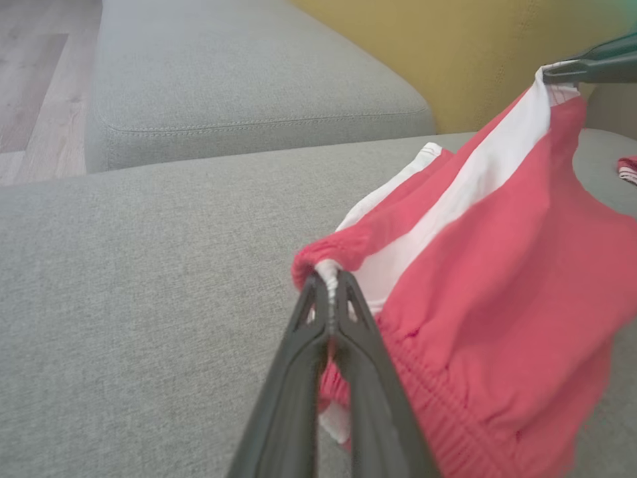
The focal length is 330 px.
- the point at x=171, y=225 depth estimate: 23 cm
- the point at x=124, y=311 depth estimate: 17 cm
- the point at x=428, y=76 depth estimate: 63 cm
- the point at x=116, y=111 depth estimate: 43 cm
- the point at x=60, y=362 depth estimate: 15 cm
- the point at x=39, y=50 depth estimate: 147 cm
